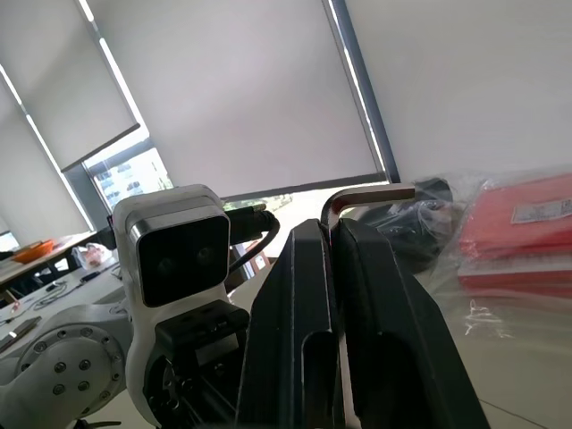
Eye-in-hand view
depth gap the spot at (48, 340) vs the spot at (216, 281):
1.0 inches
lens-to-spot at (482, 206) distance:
20.6 inches
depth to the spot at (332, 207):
3.8 inches
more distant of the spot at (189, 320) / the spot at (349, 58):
The spot at (349, 58)
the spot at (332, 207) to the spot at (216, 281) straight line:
3.6 inches
